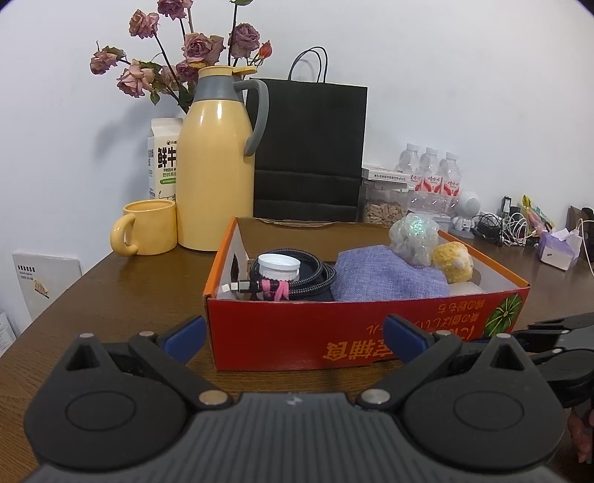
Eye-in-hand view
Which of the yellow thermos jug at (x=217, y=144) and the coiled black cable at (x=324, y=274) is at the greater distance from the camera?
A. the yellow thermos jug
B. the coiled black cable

A.

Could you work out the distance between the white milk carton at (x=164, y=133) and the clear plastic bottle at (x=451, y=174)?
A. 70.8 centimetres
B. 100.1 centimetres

A.

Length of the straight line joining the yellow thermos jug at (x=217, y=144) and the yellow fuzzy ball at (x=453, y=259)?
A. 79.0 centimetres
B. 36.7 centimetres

B.

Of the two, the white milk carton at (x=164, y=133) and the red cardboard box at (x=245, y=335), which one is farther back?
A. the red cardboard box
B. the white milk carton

B.

